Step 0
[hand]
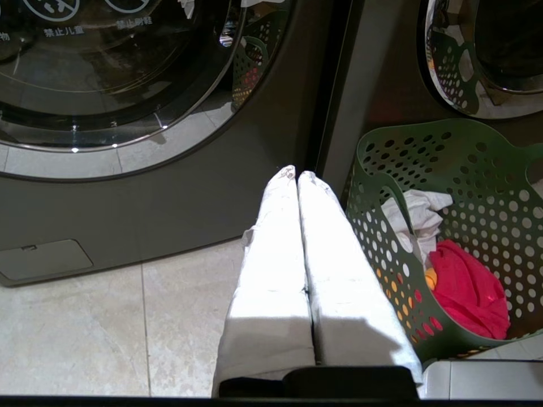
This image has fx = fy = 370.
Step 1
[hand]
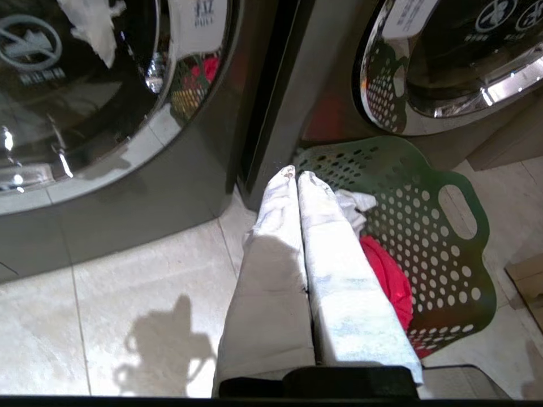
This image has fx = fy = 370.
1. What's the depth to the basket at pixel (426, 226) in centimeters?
70.4 cm
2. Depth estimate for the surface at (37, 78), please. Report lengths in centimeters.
34.3 cm
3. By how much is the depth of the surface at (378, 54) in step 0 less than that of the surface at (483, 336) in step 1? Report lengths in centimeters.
34.6 cm
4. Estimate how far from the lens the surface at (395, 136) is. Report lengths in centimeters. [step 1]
69.2 cm
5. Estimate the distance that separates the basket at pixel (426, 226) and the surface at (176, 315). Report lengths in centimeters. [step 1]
52.7 cm
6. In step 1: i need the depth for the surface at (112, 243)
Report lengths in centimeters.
72.9 cm
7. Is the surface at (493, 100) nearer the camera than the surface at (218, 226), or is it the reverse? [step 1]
the surface at (493, 100)
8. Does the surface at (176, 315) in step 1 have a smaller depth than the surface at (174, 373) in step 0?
no
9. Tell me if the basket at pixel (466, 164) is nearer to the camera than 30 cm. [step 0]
no
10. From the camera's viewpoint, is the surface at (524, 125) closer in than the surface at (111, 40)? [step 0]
no
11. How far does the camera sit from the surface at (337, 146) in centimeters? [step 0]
68.9 cm
